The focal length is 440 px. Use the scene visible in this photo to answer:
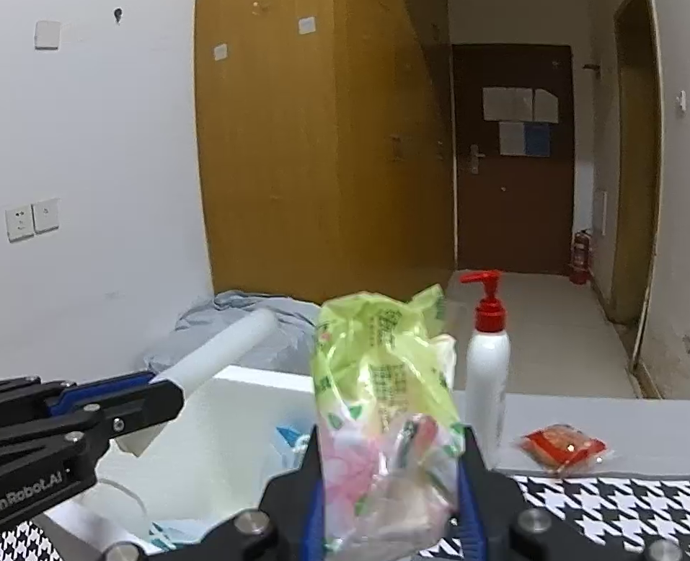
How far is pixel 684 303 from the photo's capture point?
1319mm

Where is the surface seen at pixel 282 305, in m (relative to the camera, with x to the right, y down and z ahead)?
(-0.224, 0.086, 1.568)

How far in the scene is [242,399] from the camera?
297 mm

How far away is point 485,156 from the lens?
11.735 ft

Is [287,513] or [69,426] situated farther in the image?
[69,426]

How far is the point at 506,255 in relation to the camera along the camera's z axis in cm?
373.6

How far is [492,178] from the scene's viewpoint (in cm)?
360.4

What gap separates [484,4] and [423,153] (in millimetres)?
1914

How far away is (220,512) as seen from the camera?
0.322 meters

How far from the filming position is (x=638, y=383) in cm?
177.3

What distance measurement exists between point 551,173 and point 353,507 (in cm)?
386.0

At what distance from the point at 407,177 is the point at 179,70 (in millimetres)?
1269

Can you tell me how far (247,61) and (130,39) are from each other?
1.441 feet

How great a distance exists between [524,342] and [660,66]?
5.564 feet

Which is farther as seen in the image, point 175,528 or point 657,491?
point 657,491

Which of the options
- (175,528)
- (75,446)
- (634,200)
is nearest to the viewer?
(75,446)

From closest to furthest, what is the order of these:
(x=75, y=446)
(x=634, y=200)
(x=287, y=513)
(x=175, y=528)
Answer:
(x=287, y=513), (x=75, y=446), (x=175, y=528), (x=634, y=200)

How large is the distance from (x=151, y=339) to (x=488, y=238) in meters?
3.079

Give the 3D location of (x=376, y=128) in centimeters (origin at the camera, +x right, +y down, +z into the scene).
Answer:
(11.8, -63.4, 176.6)

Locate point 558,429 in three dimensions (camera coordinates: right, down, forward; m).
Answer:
(0.227, 0.157, 0.413)

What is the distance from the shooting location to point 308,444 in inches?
4.08

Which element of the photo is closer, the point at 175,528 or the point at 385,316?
the point at 385,316

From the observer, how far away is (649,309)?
68.96 inches
